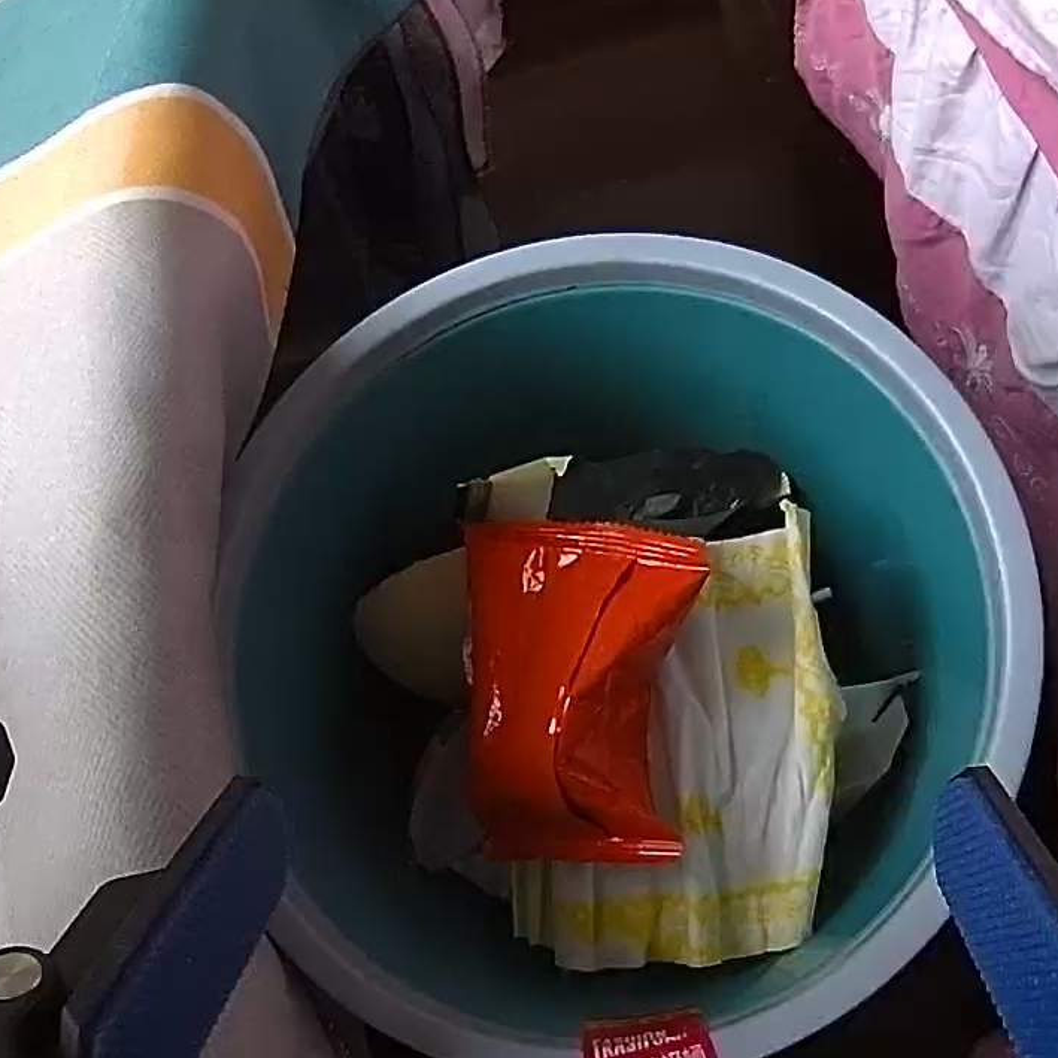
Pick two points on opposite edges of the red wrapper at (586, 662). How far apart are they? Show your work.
Real span ≈ 9.4 cm
Edge pixels: (586, 523), (586, 860)
Apparent span = 860 - 523 = 337 px
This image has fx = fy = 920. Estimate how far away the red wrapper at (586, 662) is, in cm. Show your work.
Distance = focal length * real span / apparent span = 920 * 9.4 / 337 = 25.7 cm
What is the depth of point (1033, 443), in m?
0.416
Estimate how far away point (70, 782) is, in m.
0.179
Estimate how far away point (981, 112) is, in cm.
34.1
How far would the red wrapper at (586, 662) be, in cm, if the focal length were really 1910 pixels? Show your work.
Distance = focal length * real span / apparent span = 1910 * 9.4 / 337 = 53.3 cm
